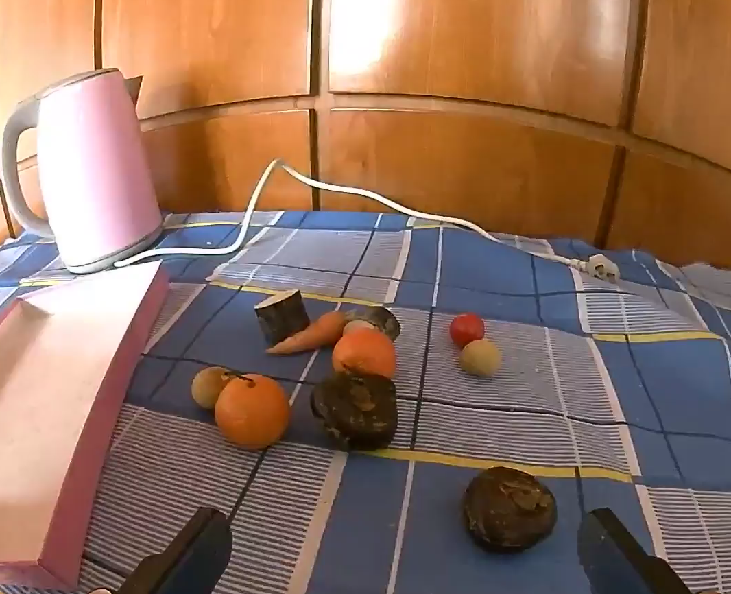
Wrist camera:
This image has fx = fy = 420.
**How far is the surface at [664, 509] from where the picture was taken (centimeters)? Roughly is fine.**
16 cm

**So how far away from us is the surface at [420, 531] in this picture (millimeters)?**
167 mm

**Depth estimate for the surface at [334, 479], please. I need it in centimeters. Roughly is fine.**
20 cm

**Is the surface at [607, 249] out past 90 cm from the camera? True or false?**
False

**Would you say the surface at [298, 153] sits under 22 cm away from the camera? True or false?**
False

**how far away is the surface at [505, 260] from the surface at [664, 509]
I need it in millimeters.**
276 mm

